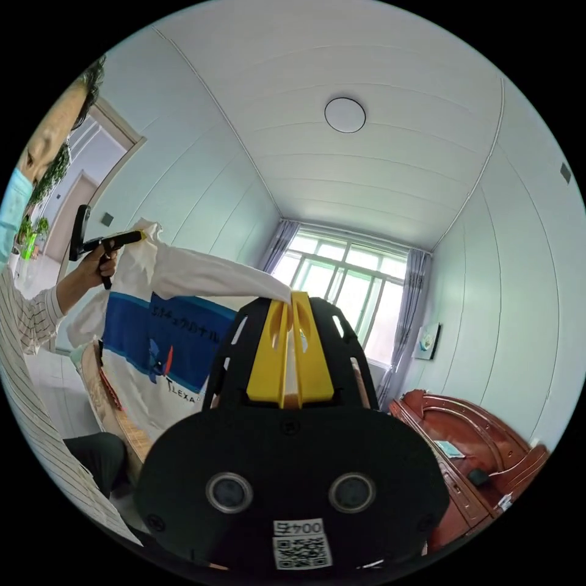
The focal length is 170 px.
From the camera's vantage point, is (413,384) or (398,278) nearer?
(413,384)

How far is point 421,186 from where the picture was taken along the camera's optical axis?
147.2cm

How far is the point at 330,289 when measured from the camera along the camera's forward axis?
2890mm

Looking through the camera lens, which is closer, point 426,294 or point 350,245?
point 426,294

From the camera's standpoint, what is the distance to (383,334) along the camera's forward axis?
2.430 metres

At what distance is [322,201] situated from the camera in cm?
255.2

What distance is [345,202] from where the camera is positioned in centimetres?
235.8

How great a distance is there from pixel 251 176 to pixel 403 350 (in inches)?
139.54

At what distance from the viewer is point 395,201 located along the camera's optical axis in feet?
6.248

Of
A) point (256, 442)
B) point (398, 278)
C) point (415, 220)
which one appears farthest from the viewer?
point (398, 278)

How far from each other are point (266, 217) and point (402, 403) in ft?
11.586

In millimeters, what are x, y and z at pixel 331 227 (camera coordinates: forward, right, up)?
(3088, 710, 1323)

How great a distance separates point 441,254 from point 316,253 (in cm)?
222.2

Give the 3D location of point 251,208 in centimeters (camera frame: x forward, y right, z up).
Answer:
(255.5, -70.3, 144.7)

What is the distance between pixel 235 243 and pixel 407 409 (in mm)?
3149

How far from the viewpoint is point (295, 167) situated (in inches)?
80.80

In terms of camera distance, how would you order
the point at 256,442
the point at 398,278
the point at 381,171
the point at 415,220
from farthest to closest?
1. the point at 398,278
2. the point at 415,220
3. the point at 381,171
4. the point at 256,442

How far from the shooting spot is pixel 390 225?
2.381m

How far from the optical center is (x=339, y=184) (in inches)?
81.28

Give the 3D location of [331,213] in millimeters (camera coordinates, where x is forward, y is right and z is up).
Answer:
(2754, 648, 1453)

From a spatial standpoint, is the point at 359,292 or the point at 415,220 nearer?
the point at 415,220

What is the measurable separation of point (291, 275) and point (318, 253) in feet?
2.240

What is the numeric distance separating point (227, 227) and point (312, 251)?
1.657 metres
